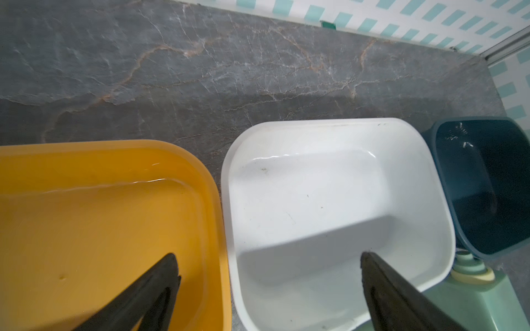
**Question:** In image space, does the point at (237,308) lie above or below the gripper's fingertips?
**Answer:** The point at (237,308) appears below the gripper's fingertips in the image.

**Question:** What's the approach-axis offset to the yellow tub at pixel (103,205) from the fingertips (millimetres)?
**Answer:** Around 67mm to go.

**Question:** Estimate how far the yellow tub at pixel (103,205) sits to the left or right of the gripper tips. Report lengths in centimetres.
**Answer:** 14.4cm to the left, roughly.

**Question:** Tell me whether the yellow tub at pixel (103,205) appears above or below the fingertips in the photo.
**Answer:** In the photo, the yellow tub at pixel (103,205) is above the fingertips.

